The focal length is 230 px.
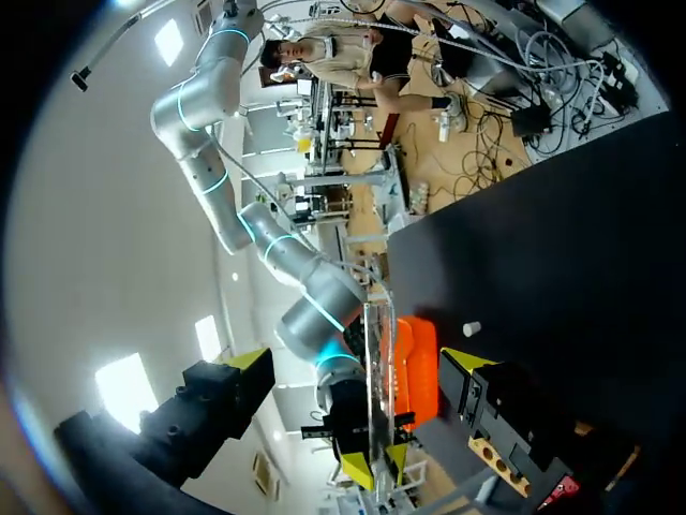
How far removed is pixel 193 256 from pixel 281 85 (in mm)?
4872

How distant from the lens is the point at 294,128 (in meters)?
4.38

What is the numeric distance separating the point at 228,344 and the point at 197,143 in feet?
12.69

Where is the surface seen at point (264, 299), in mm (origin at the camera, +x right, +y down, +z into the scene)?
(-2097, 720, 4962)

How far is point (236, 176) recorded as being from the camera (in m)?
4.54

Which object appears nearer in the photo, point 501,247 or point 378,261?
point 501,247

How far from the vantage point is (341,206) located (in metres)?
4.90

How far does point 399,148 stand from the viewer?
6.782 feet

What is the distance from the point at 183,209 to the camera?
2325mm

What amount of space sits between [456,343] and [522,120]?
96.1cm

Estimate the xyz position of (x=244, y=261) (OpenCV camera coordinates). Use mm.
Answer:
(-2582, -178, 4924)

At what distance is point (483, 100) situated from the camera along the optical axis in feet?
2.15

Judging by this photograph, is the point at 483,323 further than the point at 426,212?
No

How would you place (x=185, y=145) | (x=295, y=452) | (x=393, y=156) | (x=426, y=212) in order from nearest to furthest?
1. (x=185, y=145)
2. (x=426, y=212)
3. (x=393, y=156)
4. (x=295, y=452)

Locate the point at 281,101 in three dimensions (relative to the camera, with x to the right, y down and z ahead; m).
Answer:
(-1.587, -3.618, 3.756)

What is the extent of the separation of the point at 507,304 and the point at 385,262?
2.15 metres

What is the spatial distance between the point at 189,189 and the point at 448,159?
126.16 inches

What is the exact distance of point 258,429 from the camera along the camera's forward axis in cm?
333.1

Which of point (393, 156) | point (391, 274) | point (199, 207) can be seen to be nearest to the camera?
point (391, 274)

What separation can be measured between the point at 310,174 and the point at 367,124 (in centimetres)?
235.2

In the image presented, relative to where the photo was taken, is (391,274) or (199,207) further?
(199,207)

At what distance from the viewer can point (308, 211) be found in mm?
5099

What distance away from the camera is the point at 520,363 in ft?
0.78
